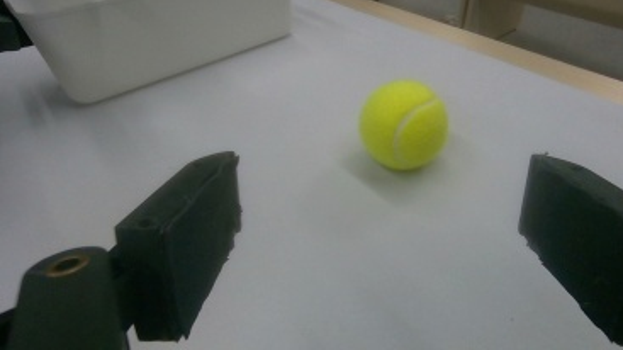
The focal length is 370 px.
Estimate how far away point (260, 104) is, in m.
0.369
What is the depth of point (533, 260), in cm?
23.5
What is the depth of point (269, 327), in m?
0.205
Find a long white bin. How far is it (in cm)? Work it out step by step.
Location: (155, 19)
Edge pixels: (37, 48), (289, 2)
Span in the image = √((289 − 37)² + (48 − 2)²) = 256 px
True span ≈ 26.2 cm
Distance from the camera = focal length × true span / span in the image = 370 × 26.2 / 256 = 37.9 cm
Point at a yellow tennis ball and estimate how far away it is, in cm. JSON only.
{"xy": [403, 124], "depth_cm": 25.5}
